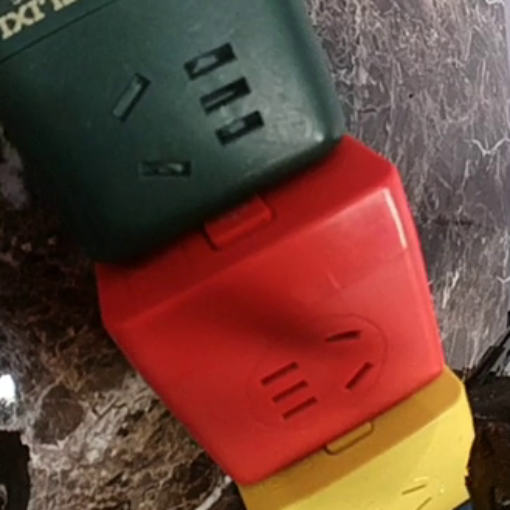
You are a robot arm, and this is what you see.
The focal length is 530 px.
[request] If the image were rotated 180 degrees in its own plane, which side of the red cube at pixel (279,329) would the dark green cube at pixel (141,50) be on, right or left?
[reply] right
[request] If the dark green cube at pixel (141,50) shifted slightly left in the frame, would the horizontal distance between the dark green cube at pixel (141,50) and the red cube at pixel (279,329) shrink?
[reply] no
